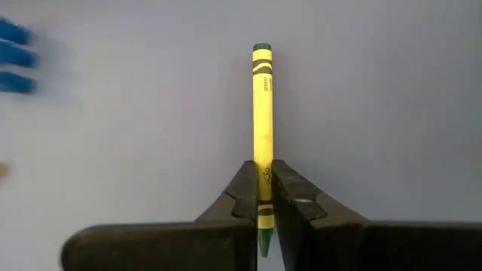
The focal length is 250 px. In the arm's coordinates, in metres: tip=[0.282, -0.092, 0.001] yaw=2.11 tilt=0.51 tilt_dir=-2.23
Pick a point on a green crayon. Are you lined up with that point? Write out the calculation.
Green crayon: pixel (262, 129)
Where the gripper would land: (265, 177)
Gap right in the image ≈ 0.000 m
Gap up in the image ≈ 0.020 m
Image right, in the arm's axes = (cos(yaw), sin(yaw)) = (cos(2.11), sin(2.11)) = (-0.513, 0.858)
Image up, in the arm's axes = (-sin(yaw), cos(yaw)) = (-0.858, -0.513)
Move = gap right × image right + gap up × image up = 0.000 × (-0.513, 0.858) + 0.020 × (-0.858, -0.513) = (-0.017, -0.010) m
Target = tip + move = (0.282, -0.092) + (-0.017, -0.010) = (0.265, -0.102) m
Length of the move = √((-0.017)² + (-0.010)²) = 0.01972 m
Lined up (within 0.02 m)? 0.01972 < 0.02, so yes
